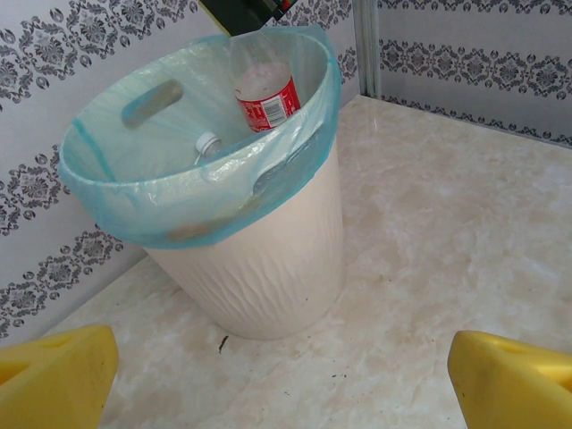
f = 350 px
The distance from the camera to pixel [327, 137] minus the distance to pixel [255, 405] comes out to -12.0 centimeters.
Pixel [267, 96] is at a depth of 35.3 centimeters.
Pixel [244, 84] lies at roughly 36.9 centimeters from the camera.
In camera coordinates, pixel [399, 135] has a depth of 69.4 centimeters.
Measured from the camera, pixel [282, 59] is 38.7 centimeters away.
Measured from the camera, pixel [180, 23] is 51.7 centimeters away.
